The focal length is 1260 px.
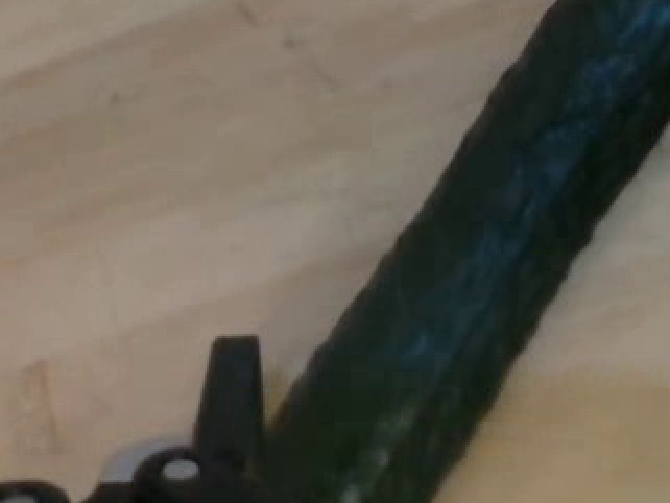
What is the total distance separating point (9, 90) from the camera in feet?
1.073

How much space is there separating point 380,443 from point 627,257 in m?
0.075

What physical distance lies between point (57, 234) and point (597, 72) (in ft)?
0.462

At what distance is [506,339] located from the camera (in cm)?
27.2

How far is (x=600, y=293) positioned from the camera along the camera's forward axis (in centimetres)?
29.4

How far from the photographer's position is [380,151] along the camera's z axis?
0.307 meters

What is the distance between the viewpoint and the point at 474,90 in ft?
1.000

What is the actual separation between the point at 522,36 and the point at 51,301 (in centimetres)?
13.4

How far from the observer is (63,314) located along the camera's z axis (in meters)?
0.317

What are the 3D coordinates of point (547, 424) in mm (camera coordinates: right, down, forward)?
(48, 39, 293)

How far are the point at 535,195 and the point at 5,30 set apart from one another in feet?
0.494

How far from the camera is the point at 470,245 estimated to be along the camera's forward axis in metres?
0.270

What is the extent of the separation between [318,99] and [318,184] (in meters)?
0.022

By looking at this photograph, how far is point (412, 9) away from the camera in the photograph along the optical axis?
12.21 inches

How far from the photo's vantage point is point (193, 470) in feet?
0.425

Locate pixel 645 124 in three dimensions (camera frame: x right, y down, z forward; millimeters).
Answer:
(67, -28, 274)

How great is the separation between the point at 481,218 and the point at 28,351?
0.122 metres

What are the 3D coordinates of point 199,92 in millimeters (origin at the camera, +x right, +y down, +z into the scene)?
(-34, -40, 318)
